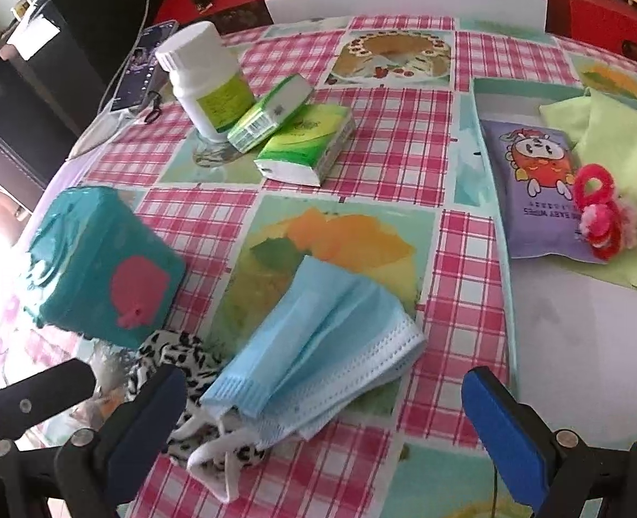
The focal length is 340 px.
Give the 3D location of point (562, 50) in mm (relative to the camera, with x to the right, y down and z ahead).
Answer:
(258, -225, 230)

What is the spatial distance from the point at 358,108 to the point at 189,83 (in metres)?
0.134

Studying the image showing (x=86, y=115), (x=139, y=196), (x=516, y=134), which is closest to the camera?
(x=516, y=134)

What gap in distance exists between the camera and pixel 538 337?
0.431ft

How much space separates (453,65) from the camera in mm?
248

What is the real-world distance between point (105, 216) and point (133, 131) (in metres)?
0.263

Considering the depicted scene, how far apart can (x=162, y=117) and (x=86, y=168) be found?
117mm

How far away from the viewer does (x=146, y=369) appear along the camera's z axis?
0.138 meters

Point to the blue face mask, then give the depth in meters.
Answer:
(321, 342), 0.133 meters

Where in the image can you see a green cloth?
(613, 157)

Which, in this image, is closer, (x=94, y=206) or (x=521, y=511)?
(x=521, y=511)

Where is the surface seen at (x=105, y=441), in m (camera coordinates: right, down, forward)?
(-0.054, 0.045, 0.062)

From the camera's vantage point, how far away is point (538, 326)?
0.438 feet

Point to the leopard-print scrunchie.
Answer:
[174,364]

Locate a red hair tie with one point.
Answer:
(597,207)

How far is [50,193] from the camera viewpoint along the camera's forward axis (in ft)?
1.108

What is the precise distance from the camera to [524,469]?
0.059m

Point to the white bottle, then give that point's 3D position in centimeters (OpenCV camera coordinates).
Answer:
(206, 82), at (-8.5, -13.4, 21.7)

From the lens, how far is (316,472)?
133 mm

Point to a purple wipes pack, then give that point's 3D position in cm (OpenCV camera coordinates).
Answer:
(538, 179), at (12.0, -4.4, 15.0)

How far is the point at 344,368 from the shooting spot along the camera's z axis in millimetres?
129

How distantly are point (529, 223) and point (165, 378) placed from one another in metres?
0.171

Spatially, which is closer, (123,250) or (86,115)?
(123,250)
